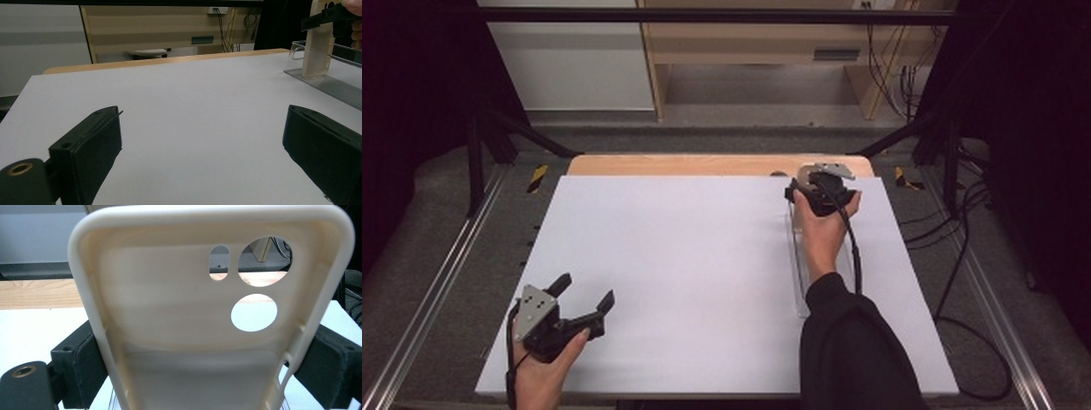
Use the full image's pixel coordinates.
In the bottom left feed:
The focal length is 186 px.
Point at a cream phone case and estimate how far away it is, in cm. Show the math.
Position in the image: (205, 312)
Edge pixels: (85, 307), (326, 307)
Apparent span = 326 - 85 = 241 px
Actual span ≈ 8.0 cm
Depth = focal length × actual span / apparent span = 186 × 8.0 / 241 = 6.2 cm
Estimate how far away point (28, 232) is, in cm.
119.9
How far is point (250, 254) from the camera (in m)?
1.522
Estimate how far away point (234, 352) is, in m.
0.077
